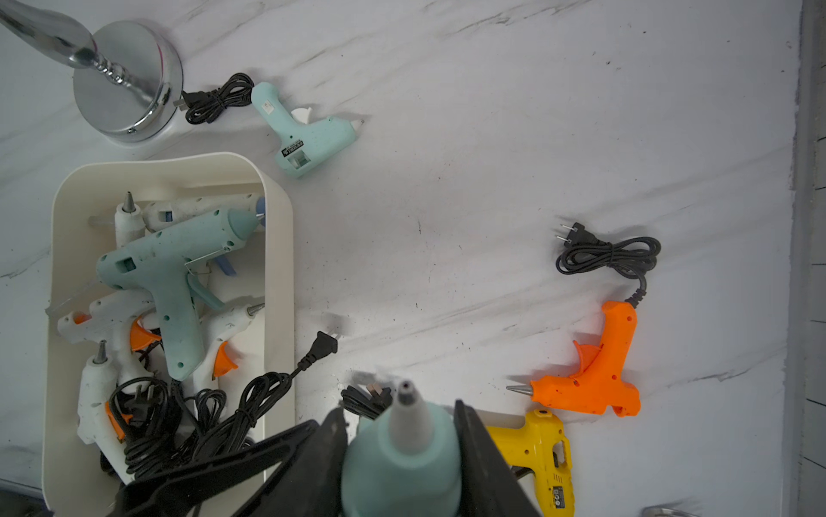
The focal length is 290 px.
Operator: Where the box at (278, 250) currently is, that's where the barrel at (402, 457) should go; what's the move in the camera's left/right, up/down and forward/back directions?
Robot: 0.13 metres to the left, 0.06 metres up, 0.23 metres forward.
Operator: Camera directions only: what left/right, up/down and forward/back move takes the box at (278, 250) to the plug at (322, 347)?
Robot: 0.04 metres to the right, 0.10 metres down, 0.02 metres forward.
